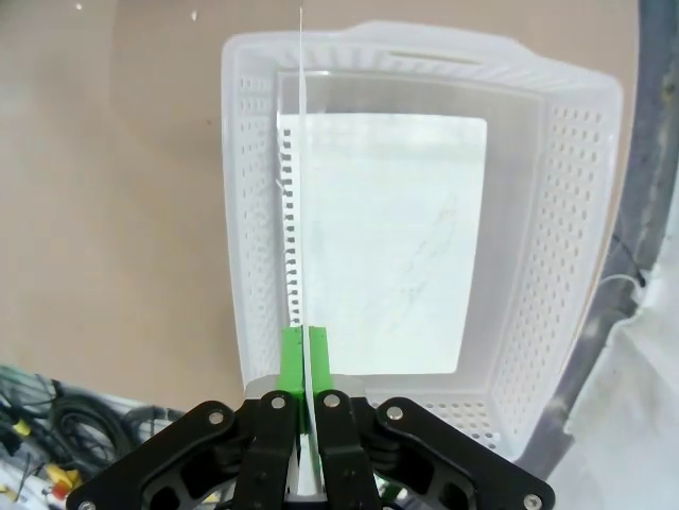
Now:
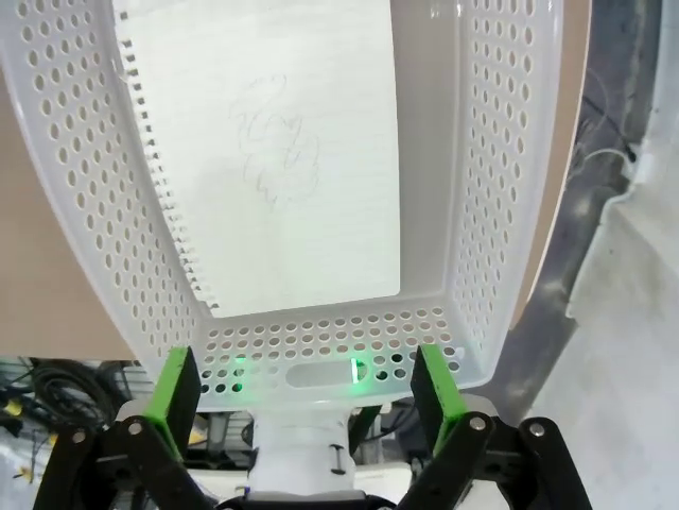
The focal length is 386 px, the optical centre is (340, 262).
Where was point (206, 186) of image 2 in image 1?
[327, 282]
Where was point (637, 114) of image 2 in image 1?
[650, 241]
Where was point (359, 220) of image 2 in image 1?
[436, 326]
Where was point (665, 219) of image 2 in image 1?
[668, 341]
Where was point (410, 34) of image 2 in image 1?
[500, 195]
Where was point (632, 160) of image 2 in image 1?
[642, 286]
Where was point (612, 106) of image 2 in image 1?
[628, 235]
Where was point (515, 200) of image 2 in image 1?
[559, 323]
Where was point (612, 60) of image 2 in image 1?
[632, 189]
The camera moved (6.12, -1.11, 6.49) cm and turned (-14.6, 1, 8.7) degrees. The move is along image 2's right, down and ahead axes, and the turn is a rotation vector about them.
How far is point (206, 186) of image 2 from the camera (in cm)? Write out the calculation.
Match in image 1: (327, 282)
Lens distortion: too large to triangulate
Depth ≈ 21.6 cm
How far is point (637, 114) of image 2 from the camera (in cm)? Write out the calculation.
Match in image 1: (650, 241)
Lens distortion: too large to triangulate
Depth ≈ 100.6 cm
